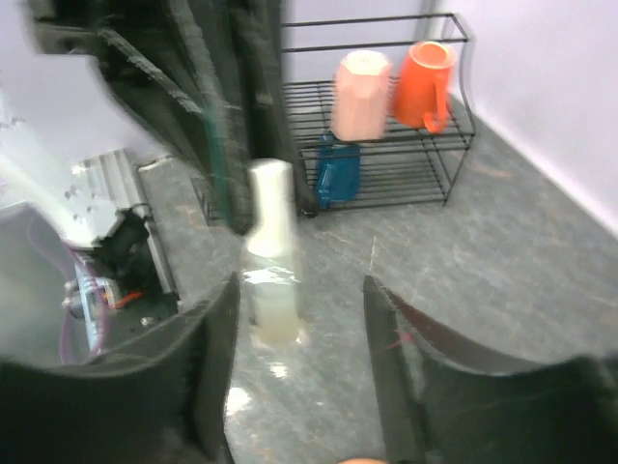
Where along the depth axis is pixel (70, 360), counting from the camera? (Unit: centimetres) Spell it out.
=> Fifty-three centimetres.
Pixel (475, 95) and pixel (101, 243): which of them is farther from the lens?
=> Pixel (475, 95).
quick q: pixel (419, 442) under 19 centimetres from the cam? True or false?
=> True.
